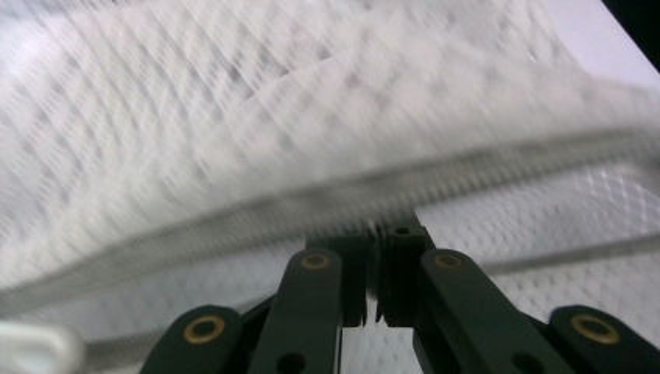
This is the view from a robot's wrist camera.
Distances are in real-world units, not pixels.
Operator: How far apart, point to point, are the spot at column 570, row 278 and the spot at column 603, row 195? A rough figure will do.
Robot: It comes to 2 inches.
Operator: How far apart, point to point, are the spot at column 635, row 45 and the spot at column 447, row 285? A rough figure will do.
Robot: It comes to 14 inches.
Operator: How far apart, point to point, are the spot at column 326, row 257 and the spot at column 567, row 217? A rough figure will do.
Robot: It comes to 7 inches.
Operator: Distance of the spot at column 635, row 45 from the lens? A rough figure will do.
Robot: About 11 inches.
